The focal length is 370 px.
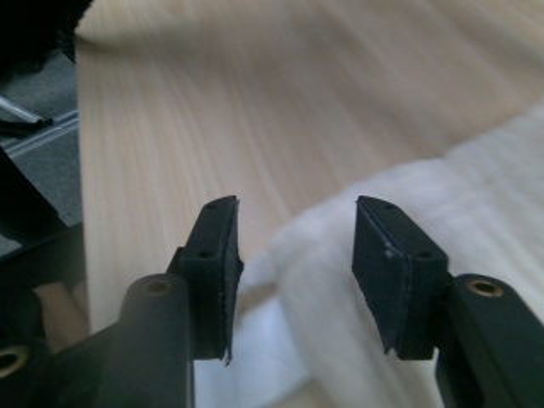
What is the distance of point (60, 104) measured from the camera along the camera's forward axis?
4.096 ft

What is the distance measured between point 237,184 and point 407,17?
0.120m

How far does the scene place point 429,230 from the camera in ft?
0.426

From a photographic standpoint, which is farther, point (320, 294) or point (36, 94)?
point (36, 94)

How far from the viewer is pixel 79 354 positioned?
2.42 inches

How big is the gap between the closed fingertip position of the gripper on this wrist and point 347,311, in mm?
36

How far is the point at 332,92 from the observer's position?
6.66 inches

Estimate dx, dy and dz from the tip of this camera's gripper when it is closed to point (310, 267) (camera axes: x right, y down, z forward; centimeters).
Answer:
(0.7, 1.6, 1.9)

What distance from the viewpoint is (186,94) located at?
0.620ft

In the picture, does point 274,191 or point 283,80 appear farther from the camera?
point 283,80

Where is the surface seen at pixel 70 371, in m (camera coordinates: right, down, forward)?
(-0.033, 0.027, 0.059)

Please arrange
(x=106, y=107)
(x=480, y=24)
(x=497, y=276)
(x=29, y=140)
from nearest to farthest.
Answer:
(x=497, y=276)
(x=480, y=24)
(x=106, y=107)
(x=29, y=140)

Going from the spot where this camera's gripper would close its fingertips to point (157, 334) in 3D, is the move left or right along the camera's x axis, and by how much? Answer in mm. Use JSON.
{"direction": "left", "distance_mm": 24}

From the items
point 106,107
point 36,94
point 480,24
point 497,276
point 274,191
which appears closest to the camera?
point 497,276

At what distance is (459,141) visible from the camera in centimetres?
14.4

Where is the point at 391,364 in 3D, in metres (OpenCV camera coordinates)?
(0.036, 0.049, 0.112)

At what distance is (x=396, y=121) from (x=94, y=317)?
0.142 metres

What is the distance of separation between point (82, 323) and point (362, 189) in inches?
7.78

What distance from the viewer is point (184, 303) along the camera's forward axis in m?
0.064

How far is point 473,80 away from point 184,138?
5.09 inches

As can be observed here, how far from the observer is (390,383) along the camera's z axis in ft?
0.361

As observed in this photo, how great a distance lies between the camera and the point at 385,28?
183 millimetres

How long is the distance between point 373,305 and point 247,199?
0.075 metres

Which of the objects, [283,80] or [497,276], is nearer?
[497,276]

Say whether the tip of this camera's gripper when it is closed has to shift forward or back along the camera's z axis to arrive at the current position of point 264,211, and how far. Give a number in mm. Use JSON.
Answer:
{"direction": "forward", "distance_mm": 34}

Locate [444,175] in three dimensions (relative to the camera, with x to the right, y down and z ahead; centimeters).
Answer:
(6.4, -1.0, 13.8)

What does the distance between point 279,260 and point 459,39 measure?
0.131 metres
